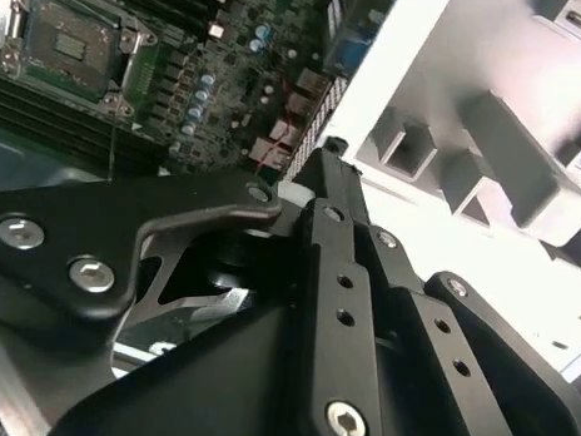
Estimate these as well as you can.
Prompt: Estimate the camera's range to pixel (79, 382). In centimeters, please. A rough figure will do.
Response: 7 centimeters or so.

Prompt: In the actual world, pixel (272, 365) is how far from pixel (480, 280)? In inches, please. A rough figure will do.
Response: Around 16 inches.

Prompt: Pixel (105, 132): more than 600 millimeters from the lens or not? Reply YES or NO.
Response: NO

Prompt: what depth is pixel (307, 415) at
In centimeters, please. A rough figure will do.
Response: 6 centimeters.

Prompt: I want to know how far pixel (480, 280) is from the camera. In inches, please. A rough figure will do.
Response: Its depth is about 18 inches.

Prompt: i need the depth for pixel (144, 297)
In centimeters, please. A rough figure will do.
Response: Depth: 10 centimeters.

